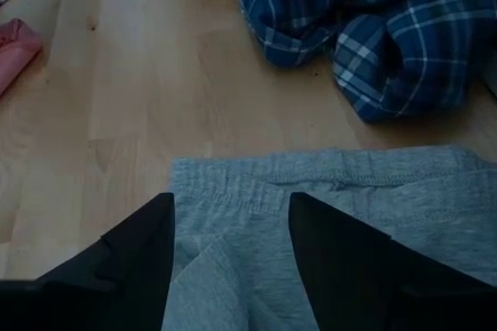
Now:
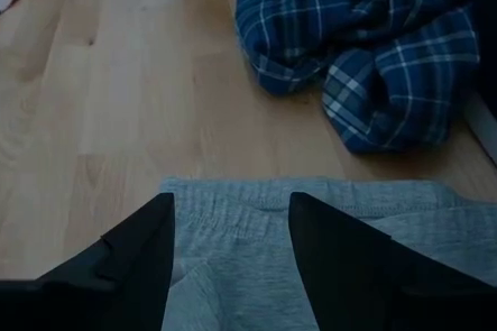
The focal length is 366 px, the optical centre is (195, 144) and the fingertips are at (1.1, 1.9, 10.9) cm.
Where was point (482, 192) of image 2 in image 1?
out of view
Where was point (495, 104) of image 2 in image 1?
out of view
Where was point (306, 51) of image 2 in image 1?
[314, 19]
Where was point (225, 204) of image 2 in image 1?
[238, 180]
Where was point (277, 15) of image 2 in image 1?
out of view
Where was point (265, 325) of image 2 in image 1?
[284, 299]
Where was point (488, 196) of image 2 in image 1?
out of view
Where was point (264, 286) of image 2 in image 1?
[281, 260]
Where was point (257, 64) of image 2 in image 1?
[263, 37]
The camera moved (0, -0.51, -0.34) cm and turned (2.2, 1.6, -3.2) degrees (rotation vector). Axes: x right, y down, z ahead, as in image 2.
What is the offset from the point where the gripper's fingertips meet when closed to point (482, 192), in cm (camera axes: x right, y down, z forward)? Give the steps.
Match in image 1: out of view, so can't triangulate
Estimated depth: about 20.8 cm
Right of the camera: about 16.6 cm
Down from the camera: about 2.8 cm
From the fingertips = (right, down, depth) - fingertips = (16.6, 2.8, 20.8) - (1.1, 1.9, 10.9) = (15.5, 0.9, 9.9) cm
Between the fingers? no
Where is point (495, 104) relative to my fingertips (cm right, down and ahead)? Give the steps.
Match in image 1: out of view, so can't triangulate
Estimated depth: about 20.6 cm
Right of the camera: about 17.1 cm
Down from the camera: about -2.3 cm
From the fingertips = (right, down, depth) - fingertips = (17.1, -2.3, 20.6) - (1.1, 1.9, 10.9) = (16.0, -4.2, 9.7) cm
Between the fingers? no
